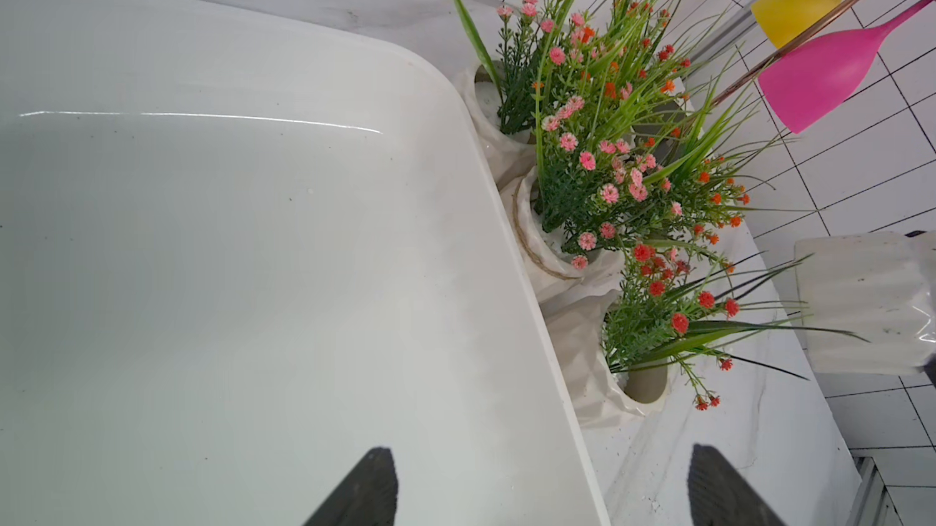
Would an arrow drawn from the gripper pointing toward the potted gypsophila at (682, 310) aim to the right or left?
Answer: right
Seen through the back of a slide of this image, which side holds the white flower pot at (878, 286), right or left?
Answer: left
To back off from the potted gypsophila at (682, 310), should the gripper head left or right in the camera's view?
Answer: left
